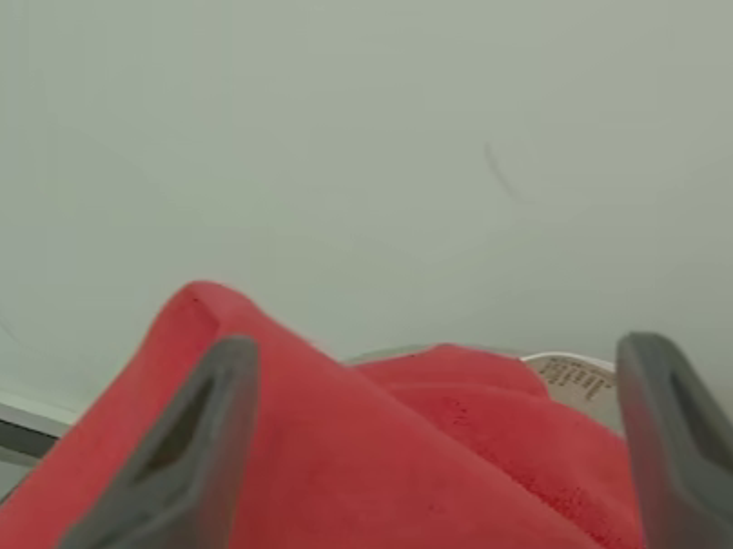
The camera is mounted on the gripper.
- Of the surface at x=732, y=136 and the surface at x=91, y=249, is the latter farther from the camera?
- yes
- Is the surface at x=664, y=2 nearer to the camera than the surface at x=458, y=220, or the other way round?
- the surface at x=664, y=2
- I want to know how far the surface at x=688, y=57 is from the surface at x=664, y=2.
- 2.8cm
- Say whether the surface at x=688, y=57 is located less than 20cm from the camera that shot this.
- no
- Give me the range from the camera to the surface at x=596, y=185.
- 46.7cm
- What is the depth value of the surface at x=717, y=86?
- 42.0cm
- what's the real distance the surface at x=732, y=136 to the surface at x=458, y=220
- 15.7cm
